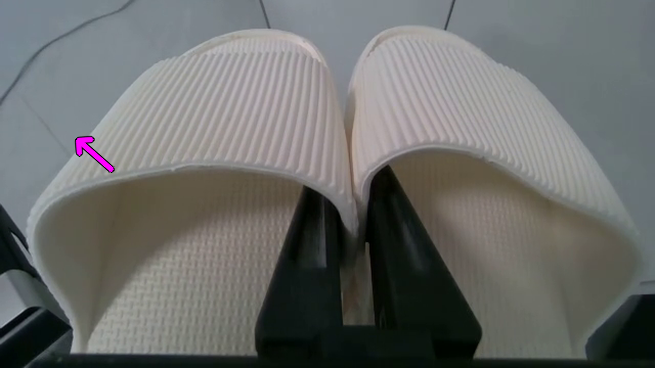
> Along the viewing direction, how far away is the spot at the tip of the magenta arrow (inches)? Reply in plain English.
The spot at the tip of the magenta arrow sits about 29.2 inches away.
